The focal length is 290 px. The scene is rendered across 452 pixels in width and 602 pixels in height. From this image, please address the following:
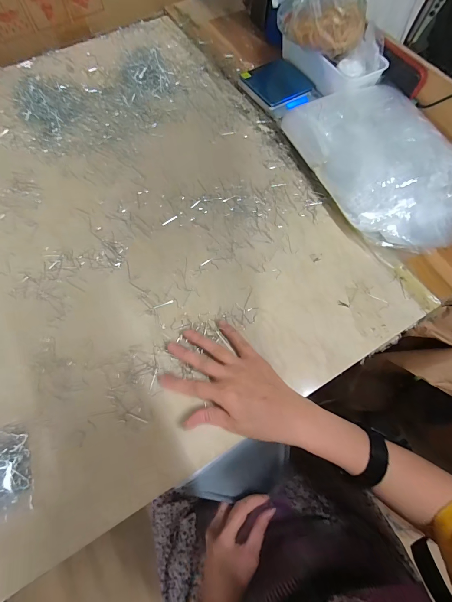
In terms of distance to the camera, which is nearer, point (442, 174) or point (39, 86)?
point (442, 174)

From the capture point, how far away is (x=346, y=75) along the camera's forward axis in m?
0.467

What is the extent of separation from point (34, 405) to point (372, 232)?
48.2 centimetres

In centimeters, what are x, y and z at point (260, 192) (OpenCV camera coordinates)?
(5.4, -17.0, 45.7)

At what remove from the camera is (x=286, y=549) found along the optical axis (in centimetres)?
36.4

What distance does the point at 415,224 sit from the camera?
403 mm

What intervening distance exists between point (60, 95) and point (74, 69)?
0.336 feet

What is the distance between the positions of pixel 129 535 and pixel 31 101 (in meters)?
1.123

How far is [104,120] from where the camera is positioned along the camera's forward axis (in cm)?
50.5

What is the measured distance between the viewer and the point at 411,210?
0.398 m

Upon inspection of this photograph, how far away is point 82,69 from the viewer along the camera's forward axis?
0.552m

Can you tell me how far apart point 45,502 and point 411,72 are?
0.775m

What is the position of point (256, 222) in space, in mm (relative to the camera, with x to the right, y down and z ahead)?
(45, -117, 436)

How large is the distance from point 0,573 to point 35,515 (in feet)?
0.165

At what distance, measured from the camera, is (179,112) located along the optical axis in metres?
0.514

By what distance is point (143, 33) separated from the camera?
0.606 m

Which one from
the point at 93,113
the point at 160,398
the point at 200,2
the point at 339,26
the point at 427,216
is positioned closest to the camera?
the point at 160,398

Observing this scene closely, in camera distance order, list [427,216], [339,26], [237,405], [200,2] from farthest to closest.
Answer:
[200,2] → [339,26] → [427,216] → [237,405]

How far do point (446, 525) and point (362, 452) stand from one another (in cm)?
9.4

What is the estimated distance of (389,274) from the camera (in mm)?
407

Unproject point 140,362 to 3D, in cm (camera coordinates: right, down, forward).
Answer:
(-10.4, 7.5, 35.1)

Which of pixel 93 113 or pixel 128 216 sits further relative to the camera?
pixel 93 113

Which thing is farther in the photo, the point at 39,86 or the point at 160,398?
the point at 39,86
